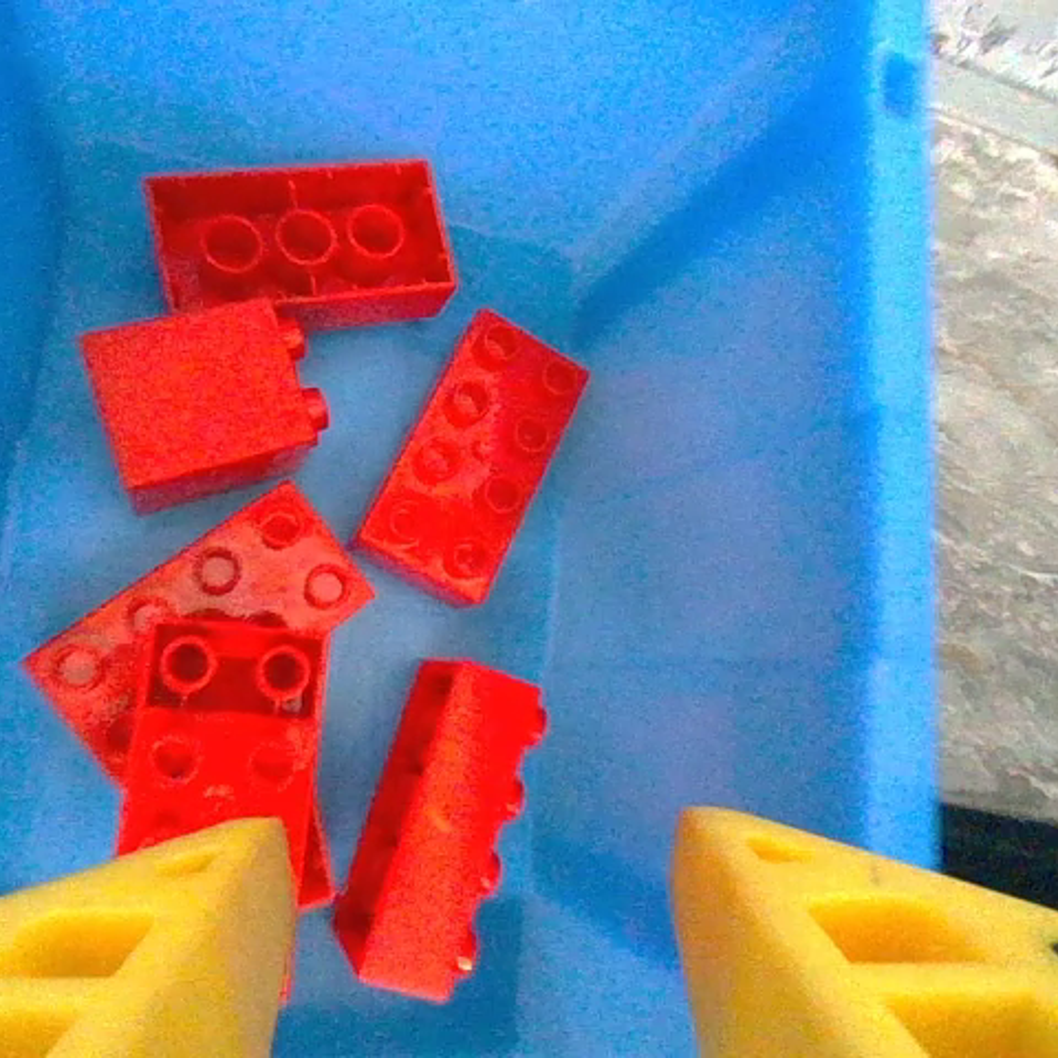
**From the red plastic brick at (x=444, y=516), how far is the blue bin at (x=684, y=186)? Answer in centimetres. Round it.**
9

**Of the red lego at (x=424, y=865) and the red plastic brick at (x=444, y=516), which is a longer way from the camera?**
red plastic brick

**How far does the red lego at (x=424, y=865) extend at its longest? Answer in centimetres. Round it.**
6

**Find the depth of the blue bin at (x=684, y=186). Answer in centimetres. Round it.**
18

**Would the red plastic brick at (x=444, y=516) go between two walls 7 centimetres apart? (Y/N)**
Y

